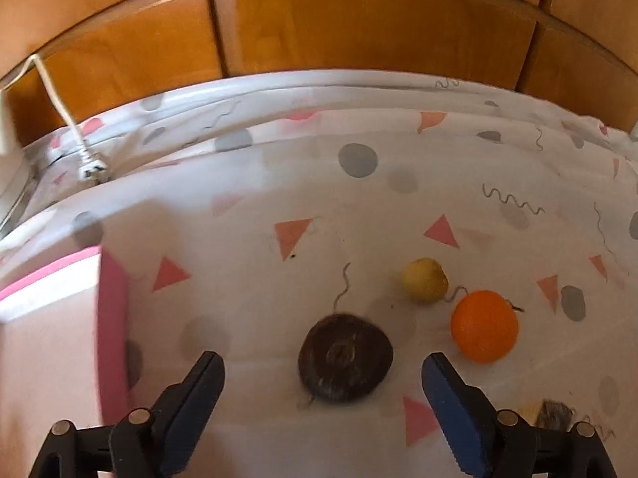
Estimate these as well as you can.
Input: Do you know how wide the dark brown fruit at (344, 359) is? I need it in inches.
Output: Roughly 1.6 in
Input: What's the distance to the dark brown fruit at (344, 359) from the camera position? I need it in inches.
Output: Roughly 5.2 in
